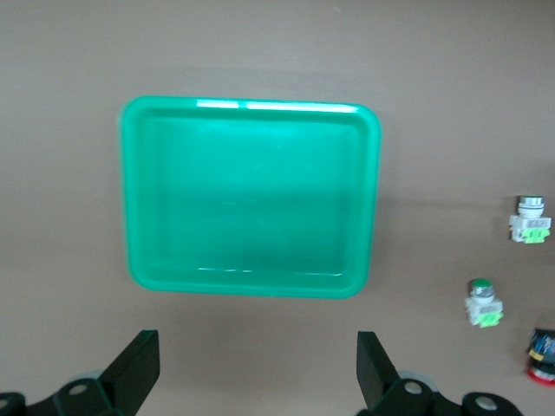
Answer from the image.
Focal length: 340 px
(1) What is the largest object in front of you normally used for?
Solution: Holding or carrying items
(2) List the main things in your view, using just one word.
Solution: Tray
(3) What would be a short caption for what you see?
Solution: Green tray beside small parts
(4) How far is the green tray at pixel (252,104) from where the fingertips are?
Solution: 33.1 centimeters.
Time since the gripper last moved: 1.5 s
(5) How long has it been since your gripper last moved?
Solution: It has been 1.5 seconds since my gripper last moved.
